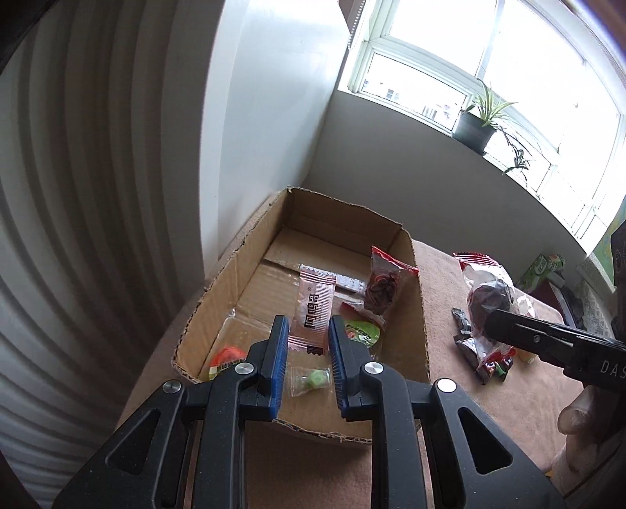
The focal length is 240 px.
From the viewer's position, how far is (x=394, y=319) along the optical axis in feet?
0.76

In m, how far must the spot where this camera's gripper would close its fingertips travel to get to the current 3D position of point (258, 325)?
0.10

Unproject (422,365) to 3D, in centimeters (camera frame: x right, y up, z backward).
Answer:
(8.8, -8.2, -15.8)

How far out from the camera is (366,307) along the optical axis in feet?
0.80

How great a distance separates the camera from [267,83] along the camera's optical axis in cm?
21.0

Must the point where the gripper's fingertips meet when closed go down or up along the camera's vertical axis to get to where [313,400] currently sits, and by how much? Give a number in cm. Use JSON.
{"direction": "down", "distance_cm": 7.9}

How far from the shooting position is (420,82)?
1.05 metres

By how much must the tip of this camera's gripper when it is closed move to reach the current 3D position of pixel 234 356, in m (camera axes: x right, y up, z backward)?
(-0.058, -0.041, -0.042)

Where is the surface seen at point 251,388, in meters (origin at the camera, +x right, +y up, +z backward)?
(-0.020, -0.044, -0.073)

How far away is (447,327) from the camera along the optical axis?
0.899 feet

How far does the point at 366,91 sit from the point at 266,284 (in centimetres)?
146.7

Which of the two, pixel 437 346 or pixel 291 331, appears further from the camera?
pixel 437 346

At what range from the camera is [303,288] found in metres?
0.13

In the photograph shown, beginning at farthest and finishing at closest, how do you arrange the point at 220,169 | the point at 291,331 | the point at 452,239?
the point at 452,239
the point at 220,169
the point at 291,331

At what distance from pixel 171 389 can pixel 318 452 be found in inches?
5.62

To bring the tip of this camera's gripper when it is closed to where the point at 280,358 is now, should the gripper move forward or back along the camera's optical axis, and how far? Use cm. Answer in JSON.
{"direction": "back", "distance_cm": 4.5}

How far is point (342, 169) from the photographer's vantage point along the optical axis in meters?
0.78

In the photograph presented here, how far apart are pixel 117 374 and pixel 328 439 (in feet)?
1.19

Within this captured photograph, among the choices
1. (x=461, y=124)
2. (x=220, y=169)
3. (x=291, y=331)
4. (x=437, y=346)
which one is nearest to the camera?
(x=291, y=331)

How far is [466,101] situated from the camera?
101.9cm

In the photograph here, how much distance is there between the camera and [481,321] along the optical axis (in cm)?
12.1

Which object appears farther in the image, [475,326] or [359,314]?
[359,314]

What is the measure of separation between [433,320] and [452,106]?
151.4 centimetres

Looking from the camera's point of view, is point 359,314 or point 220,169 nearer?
point 220,169

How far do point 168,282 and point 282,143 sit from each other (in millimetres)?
280

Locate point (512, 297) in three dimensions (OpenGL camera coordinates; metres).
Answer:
(0.133, -0.025, -0.114)

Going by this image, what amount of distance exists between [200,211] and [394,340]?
21.1 cm
